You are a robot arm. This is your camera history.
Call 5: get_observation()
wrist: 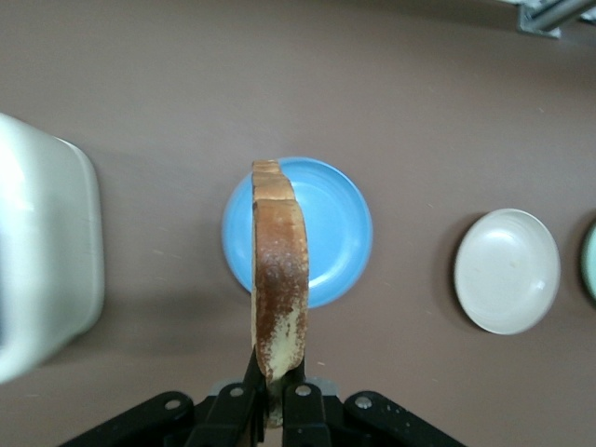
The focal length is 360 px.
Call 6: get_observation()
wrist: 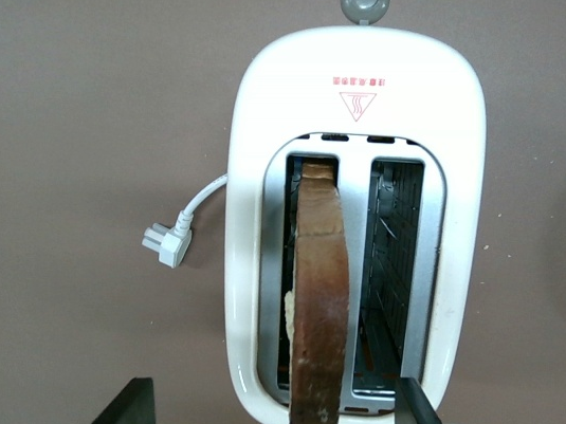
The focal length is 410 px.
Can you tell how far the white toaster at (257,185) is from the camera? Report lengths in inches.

7.9 in.

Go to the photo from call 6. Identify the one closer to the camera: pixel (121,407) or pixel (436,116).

Pixel (121,407).

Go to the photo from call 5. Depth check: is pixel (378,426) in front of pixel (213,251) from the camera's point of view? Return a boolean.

True

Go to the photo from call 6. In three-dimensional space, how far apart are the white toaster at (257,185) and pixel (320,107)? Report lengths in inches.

1.9 in.

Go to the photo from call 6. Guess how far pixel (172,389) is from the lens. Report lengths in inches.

15.9 in.

